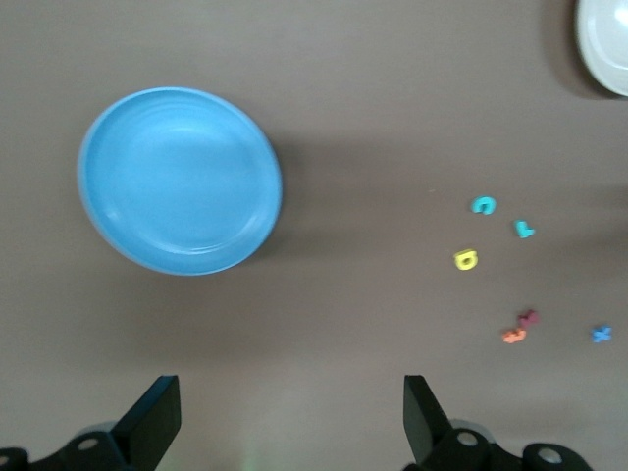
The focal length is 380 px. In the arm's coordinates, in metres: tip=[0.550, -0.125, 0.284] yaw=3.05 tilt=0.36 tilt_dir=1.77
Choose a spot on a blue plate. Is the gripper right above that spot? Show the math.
Blue plate: at (180, 182)
Going straight down, the gripper lands at: (279, 194)
Gap right in the image ~ -0.104 m
Gap up in the image ~ 0.015 m
Image right, in the arm's axes = (cos(yaw), sin(yaw)) = (cos(3.05), sin(3.05)) = (-0.996, 0.091)
Image up, in the arm's axes = (-sin(yaw), cos(yaw)) = (-0.091, -0.996)
Move = gap right * image right + gap up * image up = -0.104 * (-0.996, 0.091) + 0.015 * (-0.091, -0.996) = (0.102, -0.024) m
Goal = tip + move = (0.550, -0.125) + (0.102, -0.024) = (0.652, -0.149) m
Distance to move = sqrt(0.102**2 + (-0.024)**2) = 0.105 m
Lined up (within 0.02 m)? 0.105 >= 0.02, so no
